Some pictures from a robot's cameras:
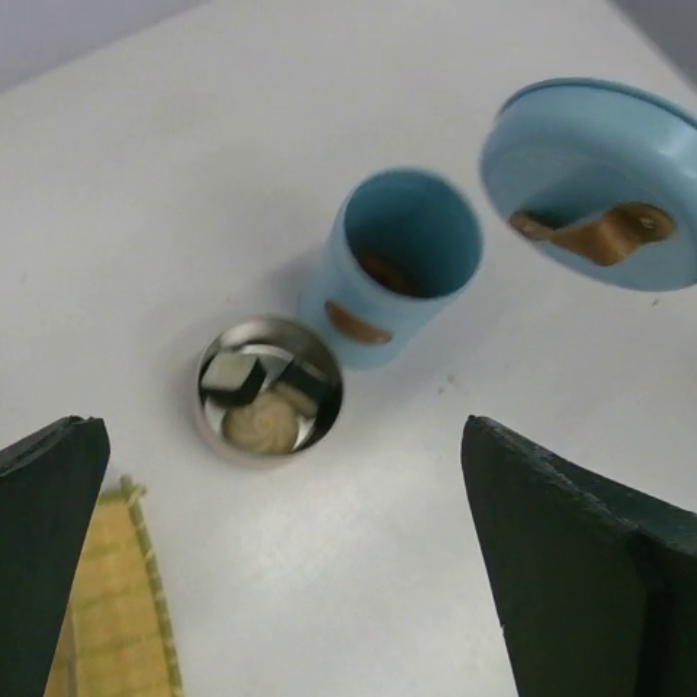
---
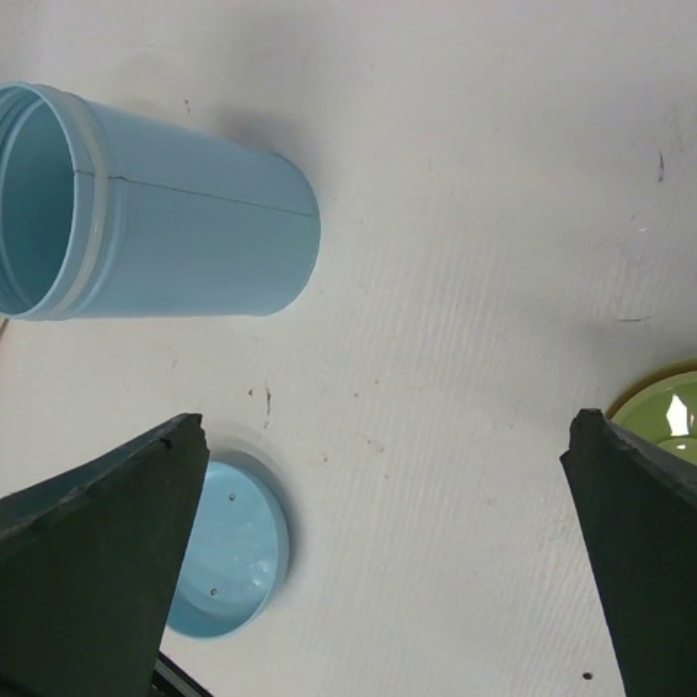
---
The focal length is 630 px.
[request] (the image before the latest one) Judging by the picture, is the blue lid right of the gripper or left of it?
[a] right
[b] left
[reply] [a]
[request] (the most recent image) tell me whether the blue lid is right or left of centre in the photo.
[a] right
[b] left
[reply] [b]
